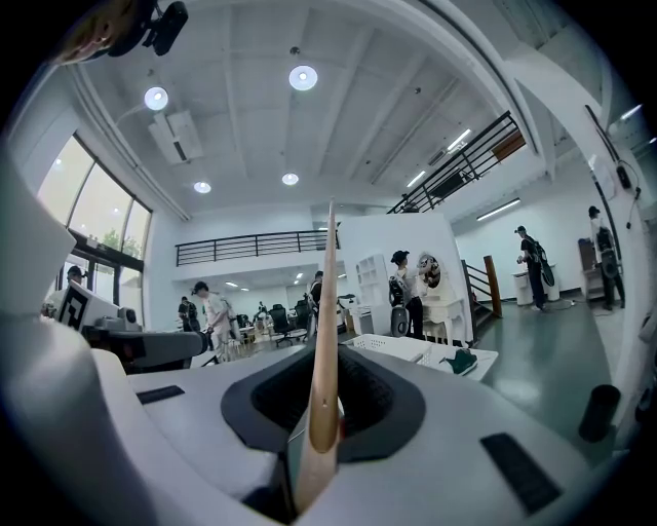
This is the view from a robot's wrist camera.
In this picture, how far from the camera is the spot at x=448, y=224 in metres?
1.99
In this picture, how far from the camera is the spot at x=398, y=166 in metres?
5.01
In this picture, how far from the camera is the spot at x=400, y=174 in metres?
5.42
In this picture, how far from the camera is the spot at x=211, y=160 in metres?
3.33
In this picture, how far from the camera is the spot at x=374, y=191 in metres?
6.09
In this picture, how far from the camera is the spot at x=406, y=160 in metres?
4.69
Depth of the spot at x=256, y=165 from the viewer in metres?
4.10
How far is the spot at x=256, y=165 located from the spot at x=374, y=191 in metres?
4.66
